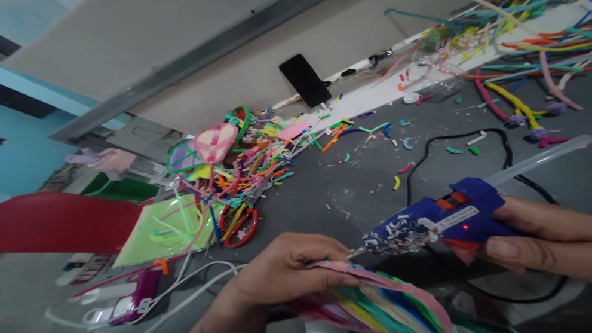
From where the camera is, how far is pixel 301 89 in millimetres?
556

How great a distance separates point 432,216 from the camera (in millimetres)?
111

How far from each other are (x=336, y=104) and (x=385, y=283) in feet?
1.78

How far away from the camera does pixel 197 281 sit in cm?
39.6

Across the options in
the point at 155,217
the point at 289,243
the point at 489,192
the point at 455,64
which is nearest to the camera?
the point at 489,192

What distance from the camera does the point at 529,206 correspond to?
9.5cm

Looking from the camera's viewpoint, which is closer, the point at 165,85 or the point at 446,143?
the point at 446,143

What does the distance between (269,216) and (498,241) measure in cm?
37.2

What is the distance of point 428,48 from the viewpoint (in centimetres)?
47.1

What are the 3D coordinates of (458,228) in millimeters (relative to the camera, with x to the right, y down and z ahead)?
(110, 56, 109)

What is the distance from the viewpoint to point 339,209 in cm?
33.3

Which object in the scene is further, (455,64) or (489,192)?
(455,64)

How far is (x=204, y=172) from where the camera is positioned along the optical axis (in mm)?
613

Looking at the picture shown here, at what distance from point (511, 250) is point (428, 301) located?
4.10 inches

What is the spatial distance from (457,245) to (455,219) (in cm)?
3.9

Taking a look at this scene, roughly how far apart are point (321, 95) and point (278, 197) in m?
0.40

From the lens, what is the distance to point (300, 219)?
1.194 ft

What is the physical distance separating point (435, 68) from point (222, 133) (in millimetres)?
603

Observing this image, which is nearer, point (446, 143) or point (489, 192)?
point (489, 192)

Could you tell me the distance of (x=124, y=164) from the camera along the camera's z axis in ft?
1.96

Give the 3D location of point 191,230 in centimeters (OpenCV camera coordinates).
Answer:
(-24.4, 20.5, 50.1)

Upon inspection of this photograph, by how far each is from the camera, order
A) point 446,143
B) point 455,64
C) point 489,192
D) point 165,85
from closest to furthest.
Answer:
point 489,192, point 446,143, point 455,64, point 165,85

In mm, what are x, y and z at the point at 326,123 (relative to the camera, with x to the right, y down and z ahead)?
(84, -153, 511)
